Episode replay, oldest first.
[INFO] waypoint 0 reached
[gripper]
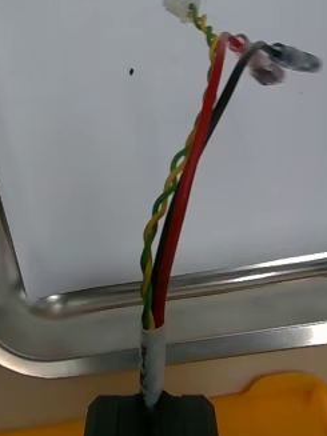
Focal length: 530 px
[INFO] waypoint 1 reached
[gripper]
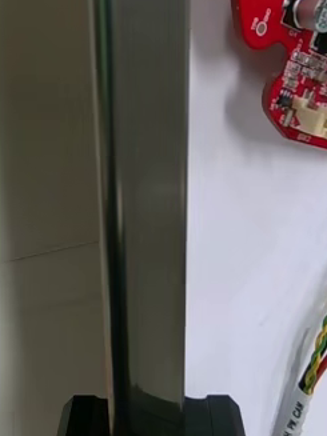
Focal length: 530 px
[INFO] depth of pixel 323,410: 19 cm.
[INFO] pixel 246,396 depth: 18 cm.
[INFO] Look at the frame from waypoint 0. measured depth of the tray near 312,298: 24 cm.
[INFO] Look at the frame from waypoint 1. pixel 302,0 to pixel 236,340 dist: 10 cm.
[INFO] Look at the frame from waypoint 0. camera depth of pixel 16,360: 23 cm.
